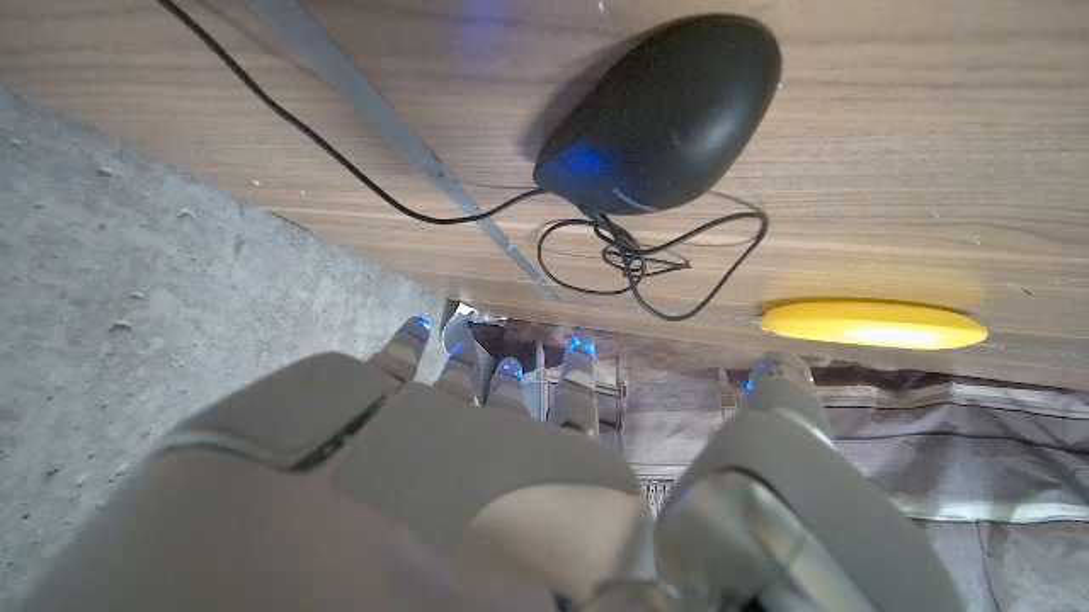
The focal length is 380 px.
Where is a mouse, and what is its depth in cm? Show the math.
Location: (652, 136)
Edge pixels: (610, 68), (723, 170)
Span in pixels = √((723 - 610)² + (170 - 68)²) = 152 px
Real span ≈ 4.7 cm
Distance from the camera = focal length × real span / span in pixels = 380 × 4.7 / 152 = 11.8 cm
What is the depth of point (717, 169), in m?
0.12
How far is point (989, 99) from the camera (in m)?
0.12
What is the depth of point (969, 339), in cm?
30.6
